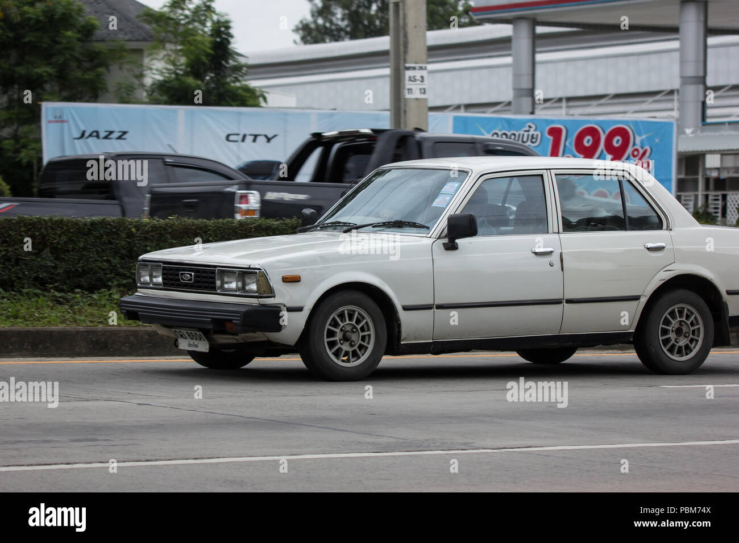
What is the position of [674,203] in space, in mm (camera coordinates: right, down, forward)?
(2739, -615, 10070)

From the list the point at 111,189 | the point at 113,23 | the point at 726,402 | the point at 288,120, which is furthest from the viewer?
the point at 113,23

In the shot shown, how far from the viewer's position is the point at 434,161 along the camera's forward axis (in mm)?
9766

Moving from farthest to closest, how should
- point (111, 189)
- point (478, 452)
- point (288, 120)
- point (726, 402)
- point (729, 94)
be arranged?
1. point (729, 94)
2. point (288, 120)
3. point (111, 189)
4. point (726, 402)
5. point (478, 452)

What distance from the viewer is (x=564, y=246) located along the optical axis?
9.34 meters

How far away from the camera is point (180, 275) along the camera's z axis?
881cm

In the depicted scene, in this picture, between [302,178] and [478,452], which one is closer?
[478,452]

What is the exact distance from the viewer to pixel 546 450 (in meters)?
6.37

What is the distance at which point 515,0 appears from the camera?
3772cm

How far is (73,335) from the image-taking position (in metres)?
11.0

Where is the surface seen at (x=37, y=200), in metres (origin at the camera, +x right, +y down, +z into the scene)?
(-3.97, -0.85, 13.43)

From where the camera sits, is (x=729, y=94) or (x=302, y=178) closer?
(x=302, y=178)

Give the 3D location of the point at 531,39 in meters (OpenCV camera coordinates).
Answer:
(5.60, -8.04, 38.81)

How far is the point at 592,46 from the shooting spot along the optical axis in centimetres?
5284

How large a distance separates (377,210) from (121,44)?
24562 millimetres

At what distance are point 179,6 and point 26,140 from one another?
646cm

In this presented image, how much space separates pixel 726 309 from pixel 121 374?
17.5ft

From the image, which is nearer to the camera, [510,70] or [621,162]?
[621,162]

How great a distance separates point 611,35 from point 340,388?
46605 mm

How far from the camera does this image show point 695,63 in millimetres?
36406

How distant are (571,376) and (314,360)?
2618 mm

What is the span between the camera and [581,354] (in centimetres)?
1220

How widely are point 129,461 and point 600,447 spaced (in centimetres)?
267
